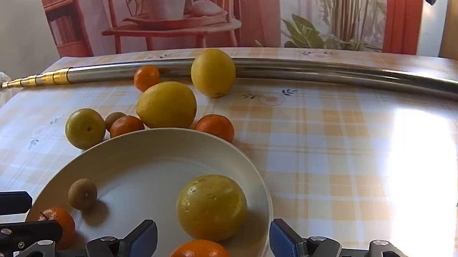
With y measured upward from the image's bottom edge, is the y of the large yellow-green citrus at pixel (211, 207) less than the y of the greenish round fruit at pixel (85, 128)?
yes

To drag the small brown longan-like fruit at pixel (83, 193) toward the middle of the image, which side of it do you hold, right or left?
right

If you stuck a marker halfway between the mandarin at pixel (215, 126) and the small brown longan-like fruit at pixel (83, 193), which side of the marker would the small brown longan-like fruit at pixel (83, 193) be on, left or right?
left

If the greenish round fruit at pixel (85, 128) rolls and bumps the mandarin at pixel (215, 126), does the mandarin at pixel (215, 126) get pushed right or left as the camera sees it?
right

Calling sorted(objects, key=lambda o: o.y) on pixel coordinates with y pointing down, which is last, the large yellow-green citrus at pixel (211, 207) or the mandarin at pixel (215, 126)?
the large yellow-green citrus

If the large yellow-green citrus at pixel (211, 207) slid steadily rightward across the picture while the metal pole at pixel (342, 71) stayed put, would their side-to-side gap shrink at first?
yes

